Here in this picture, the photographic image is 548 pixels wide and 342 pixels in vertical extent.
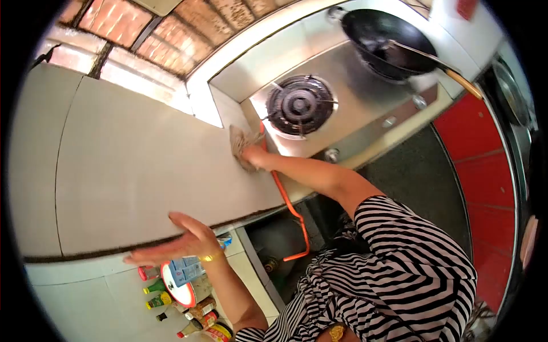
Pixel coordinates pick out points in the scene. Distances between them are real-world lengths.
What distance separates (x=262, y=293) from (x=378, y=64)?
86.9 centimetres

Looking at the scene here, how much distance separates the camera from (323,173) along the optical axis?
0.33 meters

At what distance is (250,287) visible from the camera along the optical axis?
511mm

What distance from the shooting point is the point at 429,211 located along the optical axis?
1013 mm

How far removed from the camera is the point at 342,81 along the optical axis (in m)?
0.67

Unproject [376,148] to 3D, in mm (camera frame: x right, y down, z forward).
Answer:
(400, -101, 605)

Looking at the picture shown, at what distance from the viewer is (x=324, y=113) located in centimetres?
53.5

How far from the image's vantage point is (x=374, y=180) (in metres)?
1.12

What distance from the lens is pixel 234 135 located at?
532mm

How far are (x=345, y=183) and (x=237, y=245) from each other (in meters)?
0.43

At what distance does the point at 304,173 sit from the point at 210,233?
0.22 meters

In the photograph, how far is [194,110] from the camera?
0.58 meters

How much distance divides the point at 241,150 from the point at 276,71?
47.2 centimetres

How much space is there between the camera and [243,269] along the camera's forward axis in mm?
525

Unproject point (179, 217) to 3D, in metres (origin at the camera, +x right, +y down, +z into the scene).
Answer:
(-0.138, 0.061, 0.218)

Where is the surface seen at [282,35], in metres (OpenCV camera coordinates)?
(0.030, -0.593, 0.571)
